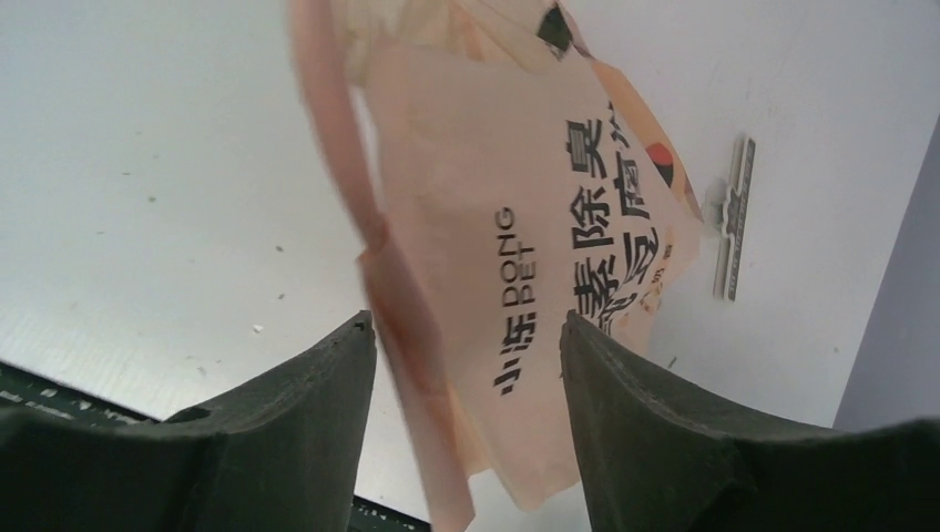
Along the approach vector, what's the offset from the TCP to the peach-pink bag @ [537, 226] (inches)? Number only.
1.3
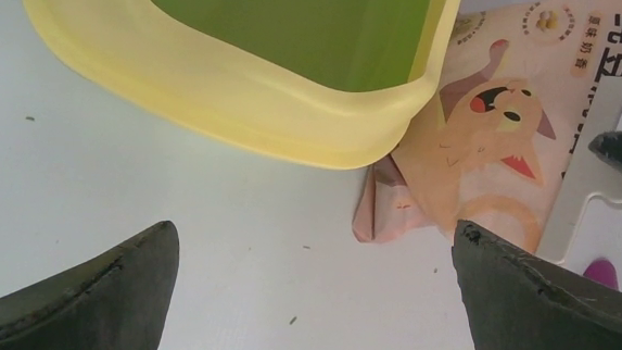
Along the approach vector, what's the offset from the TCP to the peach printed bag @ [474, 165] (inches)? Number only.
5.9
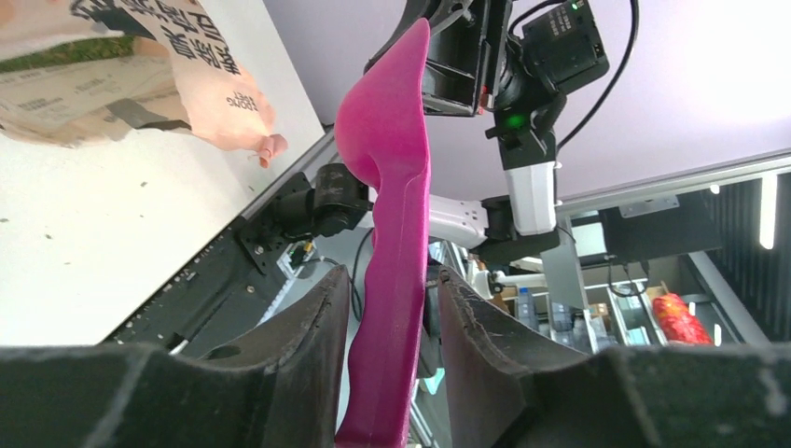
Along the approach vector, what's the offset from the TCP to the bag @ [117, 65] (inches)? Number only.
9.3
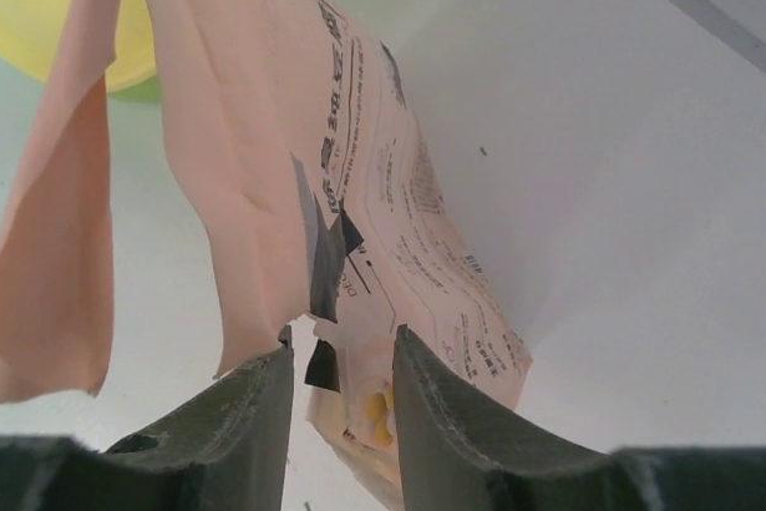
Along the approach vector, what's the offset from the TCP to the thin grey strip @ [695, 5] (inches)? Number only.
12.3
